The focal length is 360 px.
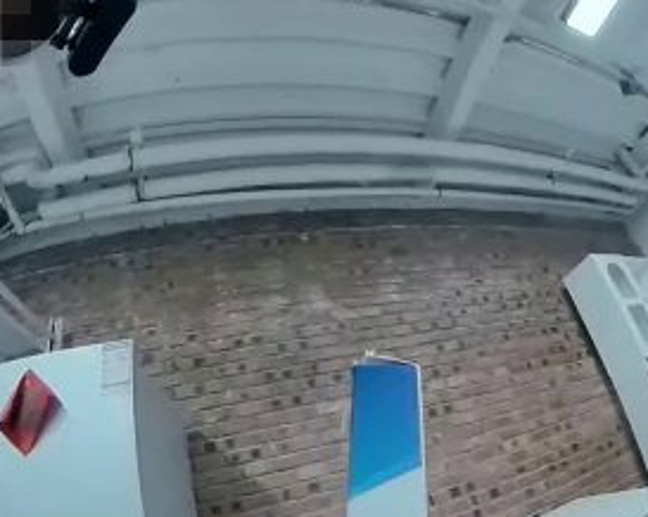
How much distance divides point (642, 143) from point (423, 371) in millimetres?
2770

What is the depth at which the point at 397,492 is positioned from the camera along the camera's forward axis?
8.1 centimetres

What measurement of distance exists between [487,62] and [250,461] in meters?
2.125

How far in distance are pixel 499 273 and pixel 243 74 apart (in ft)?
5.656

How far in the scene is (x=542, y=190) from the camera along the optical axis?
222.4 cm

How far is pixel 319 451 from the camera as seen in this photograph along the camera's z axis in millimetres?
1234

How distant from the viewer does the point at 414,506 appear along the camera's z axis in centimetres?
7.8

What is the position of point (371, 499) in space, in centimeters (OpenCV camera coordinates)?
(1.1, 6.5, 8.2)

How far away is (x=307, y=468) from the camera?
118.8cm

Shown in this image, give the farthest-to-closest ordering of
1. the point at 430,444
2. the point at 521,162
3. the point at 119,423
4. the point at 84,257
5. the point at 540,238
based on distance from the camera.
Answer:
the point at 540,238 > the point at 521,162 > the point at 84,257 > the point at 430,444 > the point at 119,423

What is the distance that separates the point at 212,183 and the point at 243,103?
0.501 m

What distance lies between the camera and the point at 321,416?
1332mm

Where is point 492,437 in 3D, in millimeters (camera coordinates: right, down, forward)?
(738, 758, 1311)

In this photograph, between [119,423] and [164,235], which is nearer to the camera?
[119,423]

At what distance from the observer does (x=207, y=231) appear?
1930 mm

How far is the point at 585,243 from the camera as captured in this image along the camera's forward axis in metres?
2.355

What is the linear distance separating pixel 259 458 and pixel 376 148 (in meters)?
1.496

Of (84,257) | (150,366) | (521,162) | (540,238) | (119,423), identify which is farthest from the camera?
(540,238)

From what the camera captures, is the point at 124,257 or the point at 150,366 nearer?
the point at 150,366

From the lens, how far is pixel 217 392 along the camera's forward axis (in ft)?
4.482

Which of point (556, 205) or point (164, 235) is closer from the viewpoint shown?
point (164, 235)

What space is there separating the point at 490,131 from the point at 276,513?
252.2 cm

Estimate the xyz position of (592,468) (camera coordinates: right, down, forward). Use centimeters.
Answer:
(131.2, 94.9, 122.1)
